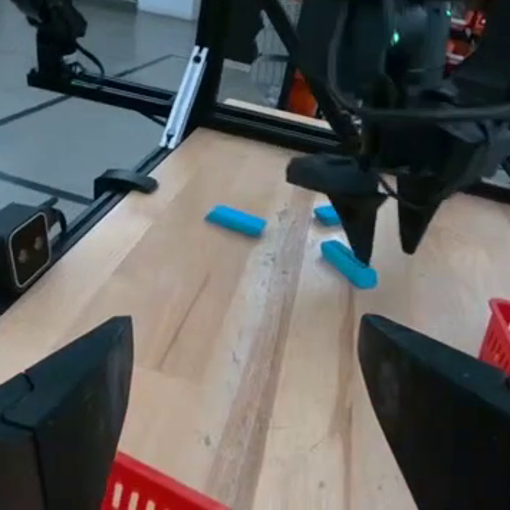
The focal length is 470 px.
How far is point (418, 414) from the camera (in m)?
0.082
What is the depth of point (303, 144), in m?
0.648
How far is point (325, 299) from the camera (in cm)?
37.4
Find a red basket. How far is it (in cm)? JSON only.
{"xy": [142, 489], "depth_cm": 17.1}
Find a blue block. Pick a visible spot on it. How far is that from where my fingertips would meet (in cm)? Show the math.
Where the fingertips would meet: at (244, 332), depth ~ 10.9 cm
Blue block: at (224, 216), depth ~ 44.4 cm
Forward = object depth - fingertip depth = 44.4 - 10.9 = 33.5 cm
Right of the fingertips ~ 1.4 cm
Down from the fingertips ~ -5.4 cm
Straight-line distance = sqrt(forward**2 + right**2 + down**2) = sqrt(33.5**2 + 1.4**2 + (-5.4)**2) = 34.0 cm
